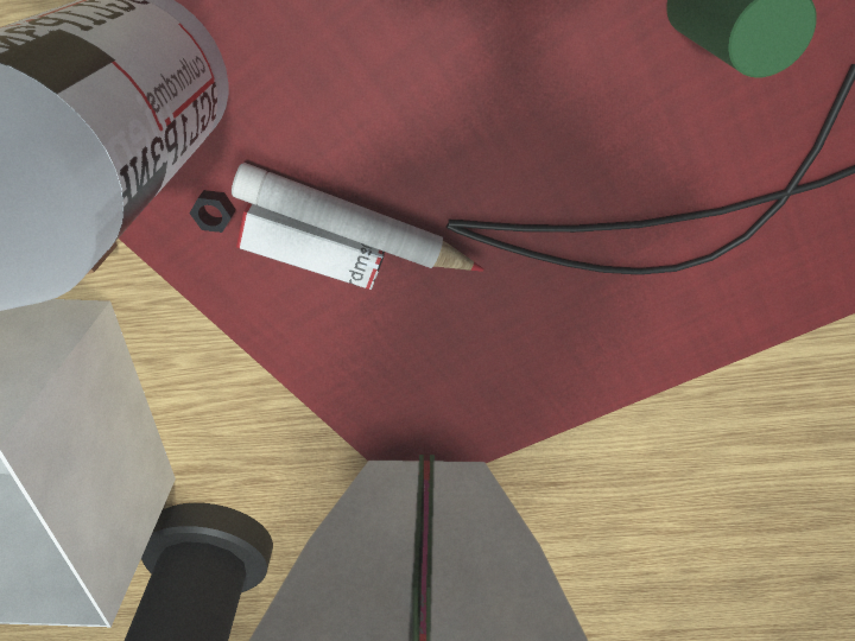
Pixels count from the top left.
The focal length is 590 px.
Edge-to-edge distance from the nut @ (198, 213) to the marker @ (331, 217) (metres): 0.008
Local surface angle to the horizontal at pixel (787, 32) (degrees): 0
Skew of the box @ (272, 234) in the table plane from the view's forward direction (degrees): 70
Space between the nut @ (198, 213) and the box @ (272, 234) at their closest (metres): 0.005
